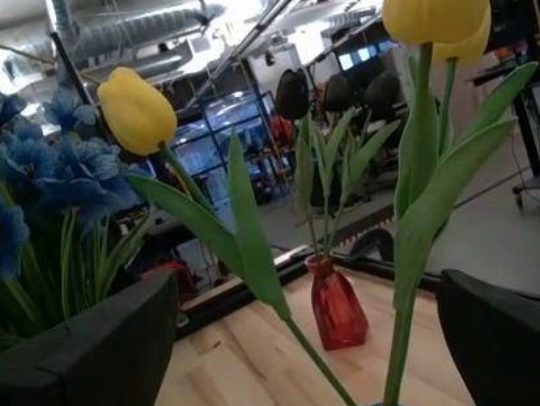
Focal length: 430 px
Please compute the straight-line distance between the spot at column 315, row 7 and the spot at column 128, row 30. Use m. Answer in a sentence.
The 3D distance between the spot at column 315, row 7 and the spot at column 128, row 30 comes to 2.28 m.
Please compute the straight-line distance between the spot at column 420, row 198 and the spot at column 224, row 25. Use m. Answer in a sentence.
The 3D distance between the spot at column 420, row 198 and the spot at column 224, row 25 comes to 5.37 m.
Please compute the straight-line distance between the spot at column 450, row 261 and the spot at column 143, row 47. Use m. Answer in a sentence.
The 3D distance between the spot at column 450, row 261 and the spot at column 143, row 47 comes to 4.12 m.
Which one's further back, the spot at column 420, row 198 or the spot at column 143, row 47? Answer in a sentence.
Comparing the spot at column 420, row 198 with the spot at column 143, row 47, the object at greater depth is the spot at column 143, row 47.
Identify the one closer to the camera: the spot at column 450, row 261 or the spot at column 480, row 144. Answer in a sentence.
For the spot at column 450, row 261 versus the spot at column 480, row 144, closer to the camera is the spot at column 480, row 144.
